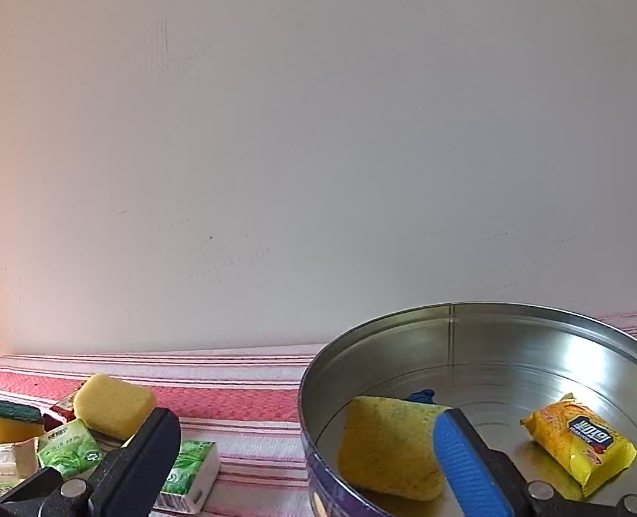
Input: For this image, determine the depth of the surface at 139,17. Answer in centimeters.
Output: That's 33.9 centimeters.
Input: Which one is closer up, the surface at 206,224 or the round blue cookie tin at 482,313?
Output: The round blue cookie tin at 482,313 is closer.
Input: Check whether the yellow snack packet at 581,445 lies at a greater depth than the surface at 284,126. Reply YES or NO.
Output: NO
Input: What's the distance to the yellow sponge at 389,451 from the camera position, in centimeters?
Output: Around 18.2 centimeters.
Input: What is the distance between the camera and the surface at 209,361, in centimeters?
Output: Its depth is about 38.7 centimeters.
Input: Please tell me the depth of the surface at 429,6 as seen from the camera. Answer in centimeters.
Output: Looks like 31.4 centimeters.
